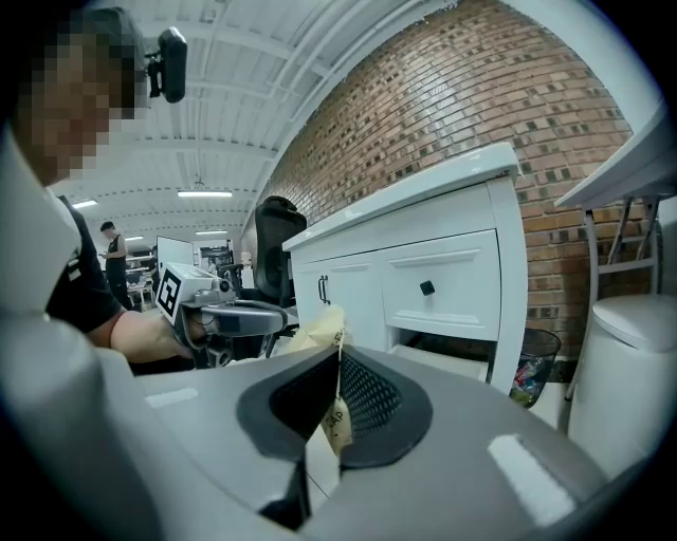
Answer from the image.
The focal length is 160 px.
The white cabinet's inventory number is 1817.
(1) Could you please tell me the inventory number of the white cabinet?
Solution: It is 1817.
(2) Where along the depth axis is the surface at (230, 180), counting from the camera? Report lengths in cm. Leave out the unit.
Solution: 293.0
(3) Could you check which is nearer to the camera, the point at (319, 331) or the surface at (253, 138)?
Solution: point at (319, 331)
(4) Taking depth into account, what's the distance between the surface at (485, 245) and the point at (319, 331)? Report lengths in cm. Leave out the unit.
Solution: 31.7
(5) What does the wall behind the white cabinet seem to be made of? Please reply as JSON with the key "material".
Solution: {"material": "brick"}
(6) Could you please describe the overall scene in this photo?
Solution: This is a wide-angle indoor view from a gripper whose dark, textured jaws are holding something pale yellow and papery. Beyond it are a white cabinet, a black office chair and a patterned wall, under a white ceiling with pipes and lights. A person is close by on the left, and another stands in the background.
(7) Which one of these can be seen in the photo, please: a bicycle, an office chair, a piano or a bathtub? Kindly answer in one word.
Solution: Chair
